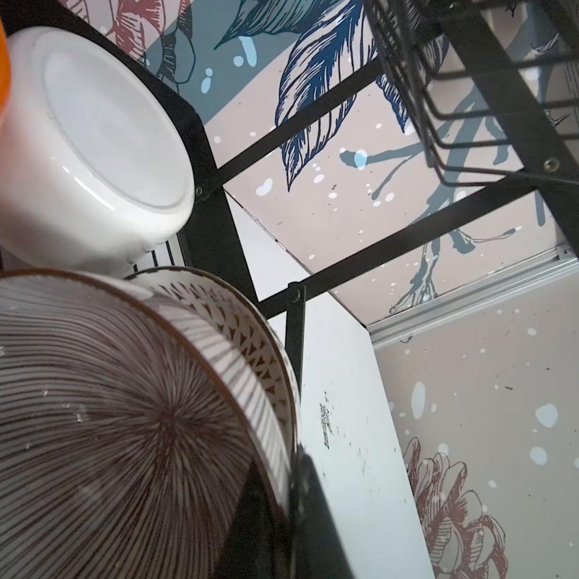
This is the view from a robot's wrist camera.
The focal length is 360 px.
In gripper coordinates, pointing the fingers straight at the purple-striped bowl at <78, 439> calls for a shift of 71 millimeters left and 21 millimeters down.
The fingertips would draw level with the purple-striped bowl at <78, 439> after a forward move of 27 millimeters.
